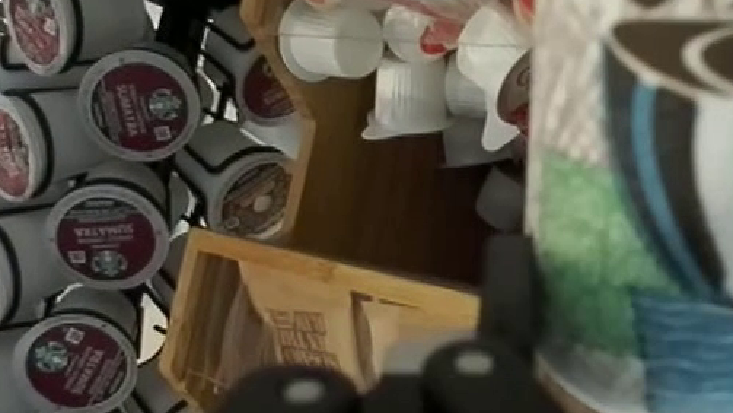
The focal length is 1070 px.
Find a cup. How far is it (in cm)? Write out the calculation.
Position in the image: (72, 6)
Endpoints: (5, 18), (147, 18)
Apparent span = 147 - 5 = 142 px
Actual span ≈ 6.4 cm
Depth = focal length · actual span / apparent span = 1070 · 6.4 / 142 = 48.2 cm
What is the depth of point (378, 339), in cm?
35.1
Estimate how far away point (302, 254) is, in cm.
37.0
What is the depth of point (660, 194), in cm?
11.5
